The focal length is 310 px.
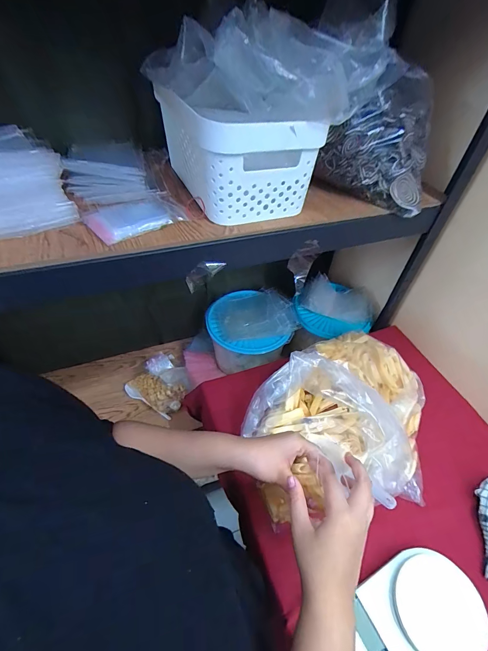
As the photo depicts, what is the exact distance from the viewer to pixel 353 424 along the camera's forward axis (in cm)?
53.1

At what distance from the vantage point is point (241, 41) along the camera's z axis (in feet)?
1.058

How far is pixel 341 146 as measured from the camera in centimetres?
46.8

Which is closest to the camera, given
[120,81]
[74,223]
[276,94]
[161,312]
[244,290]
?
[276,94]

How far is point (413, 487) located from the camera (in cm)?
46.3

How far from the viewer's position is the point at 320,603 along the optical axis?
0.251 metres

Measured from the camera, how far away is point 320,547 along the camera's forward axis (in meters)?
0.272

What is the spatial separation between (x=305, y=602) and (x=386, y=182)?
54.2cm

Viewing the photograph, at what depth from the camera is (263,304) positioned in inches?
29.79

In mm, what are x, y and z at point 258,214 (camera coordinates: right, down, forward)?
(22, -151, 442)

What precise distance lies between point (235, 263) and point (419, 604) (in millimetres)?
508

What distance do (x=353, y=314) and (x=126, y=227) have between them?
55.4 centimetres

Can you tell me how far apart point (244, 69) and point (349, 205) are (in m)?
0.236

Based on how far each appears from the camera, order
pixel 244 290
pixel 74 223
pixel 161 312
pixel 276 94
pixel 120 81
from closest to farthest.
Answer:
pixel 276 94 < pixel 74 223 < pixel 120 81 < pixel 161 312 < pixel 244 290

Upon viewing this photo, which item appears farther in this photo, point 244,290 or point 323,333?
point 244,290

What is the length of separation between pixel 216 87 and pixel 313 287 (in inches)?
18.69

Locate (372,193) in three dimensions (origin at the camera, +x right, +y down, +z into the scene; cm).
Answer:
(20.5, -20.6, 49.4)

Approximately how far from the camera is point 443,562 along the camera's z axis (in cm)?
38.7

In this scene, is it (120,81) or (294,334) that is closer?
(120,81)

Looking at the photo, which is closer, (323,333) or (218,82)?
(218,82)

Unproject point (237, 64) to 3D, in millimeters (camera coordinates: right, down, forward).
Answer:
(-5, -280, 361)

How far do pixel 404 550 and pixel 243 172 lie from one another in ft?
1.827

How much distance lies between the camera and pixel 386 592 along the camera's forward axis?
1.201 ft
